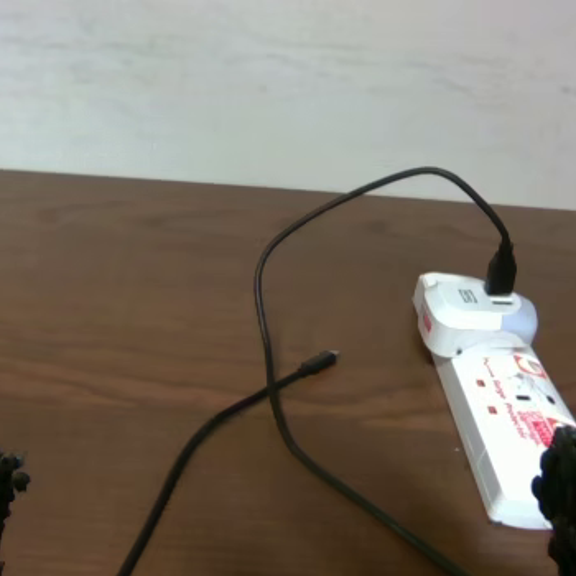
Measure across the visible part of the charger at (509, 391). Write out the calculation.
Physical size: about 7.0 cm
Opposite edges: (453, 413), (549, 377)
Apparent size = sqrt((549 - 453)^2 + (413 - 377)^2) = 103 px
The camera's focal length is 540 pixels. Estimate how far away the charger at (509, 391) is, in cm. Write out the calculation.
Distance from the camera = focal length * physical size / apparent size = 540 * 7.0 / 103 = 36.7 cm
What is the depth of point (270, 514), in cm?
27.6
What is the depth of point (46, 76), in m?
0.553
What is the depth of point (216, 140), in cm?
58.5
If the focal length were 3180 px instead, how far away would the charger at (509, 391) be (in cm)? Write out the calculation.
Distance from the camera = focal length * physical size / apparent size = 3180 * 7.0 / 103 = 216.1 cm
